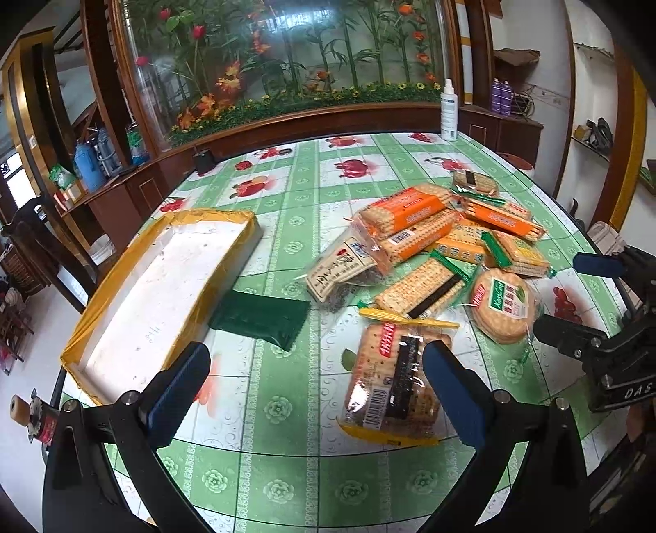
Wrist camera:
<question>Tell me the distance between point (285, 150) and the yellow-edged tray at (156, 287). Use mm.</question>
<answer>468</answer>
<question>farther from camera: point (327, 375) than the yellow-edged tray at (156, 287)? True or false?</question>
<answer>false</answer>
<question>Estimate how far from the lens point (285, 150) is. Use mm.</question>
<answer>599</answer>
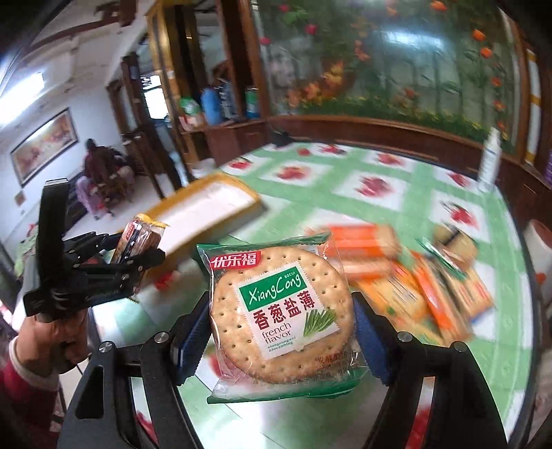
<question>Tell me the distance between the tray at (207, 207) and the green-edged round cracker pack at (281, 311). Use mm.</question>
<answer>399</answer>
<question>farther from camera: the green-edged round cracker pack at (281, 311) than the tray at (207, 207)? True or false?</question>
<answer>false</answer>
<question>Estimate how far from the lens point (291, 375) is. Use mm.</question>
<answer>82</answer>
